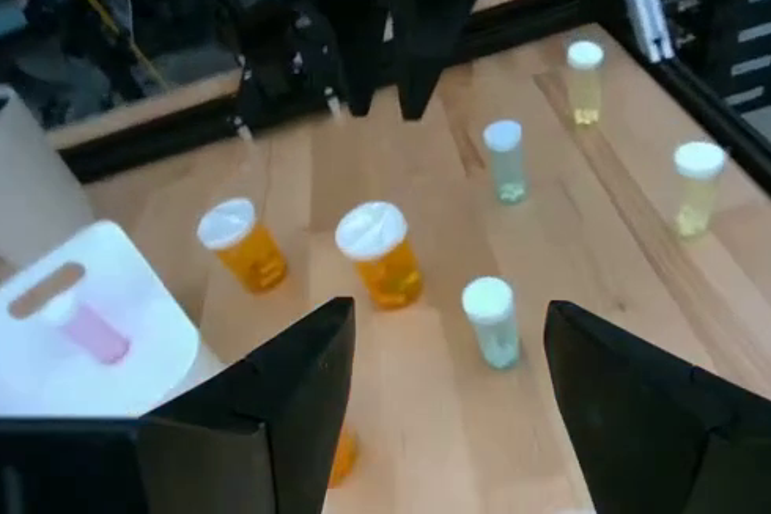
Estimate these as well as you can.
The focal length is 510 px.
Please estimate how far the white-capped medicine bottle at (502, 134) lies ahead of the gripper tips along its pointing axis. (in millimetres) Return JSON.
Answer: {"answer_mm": 271}
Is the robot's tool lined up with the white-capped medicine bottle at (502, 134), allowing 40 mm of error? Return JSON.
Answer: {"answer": false}
